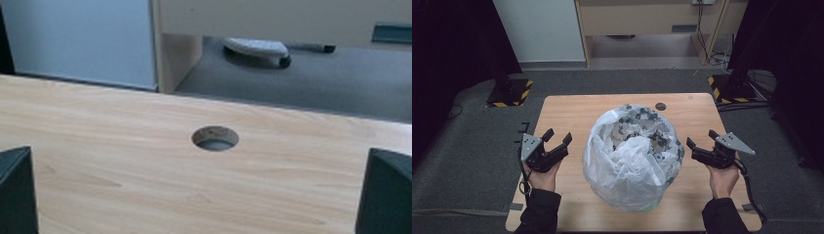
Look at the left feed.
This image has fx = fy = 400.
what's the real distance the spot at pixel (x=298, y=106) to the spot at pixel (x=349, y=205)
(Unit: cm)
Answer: 139 cm
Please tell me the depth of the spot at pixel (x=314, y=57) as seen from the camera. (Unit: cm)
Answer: 214 cm
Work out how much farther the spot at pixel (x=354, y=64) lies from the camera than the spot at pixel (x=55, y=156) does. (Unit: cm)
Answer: 167 cm
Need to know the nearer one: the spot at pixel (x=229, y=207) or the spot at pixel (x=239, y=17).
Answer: the spot at pixel (x=229, y=207)
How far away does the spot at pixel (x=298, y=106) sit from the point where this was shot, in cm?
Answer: 170 cm
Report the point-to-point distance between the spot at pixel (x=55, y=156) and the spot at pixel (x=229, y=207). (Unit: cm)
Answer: 19 cm
